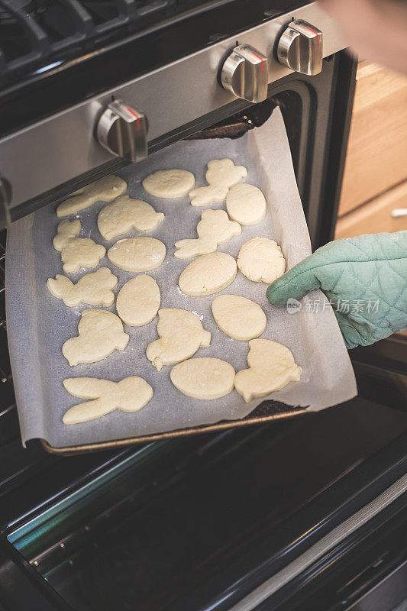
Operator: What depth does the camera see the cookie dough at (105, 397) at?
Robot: roughly 793 mm
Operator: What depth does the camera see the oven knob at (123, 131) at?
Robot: roughly 671 mm
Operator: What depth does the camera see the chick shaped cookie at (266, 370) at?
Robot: roughly 805 mm
